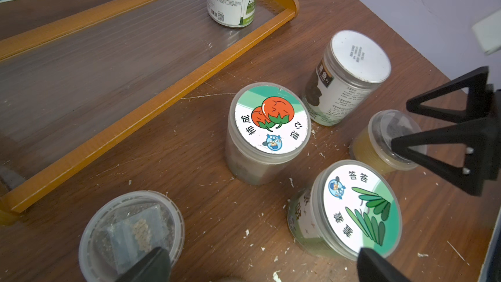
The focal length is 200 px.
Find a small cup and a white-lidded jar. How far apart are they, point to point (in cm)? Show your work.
Small cup: at (334, 226), depth ≈ 16.5 cm
White-lidded jar: at (352, 71), depth ≈ 23.4 cm
Offset across the image ≈ 15.1 cm
Depth offset = 23.4 - 16.5 = 6.9 cm
Total distance = √(offset across the image² + depth offset²) = √(15.1² + 6.9²) = 16.6 cm
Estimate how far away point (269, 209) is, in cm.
24.2
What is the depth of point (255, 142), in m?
0.179
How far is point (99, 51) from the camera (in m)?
0.278
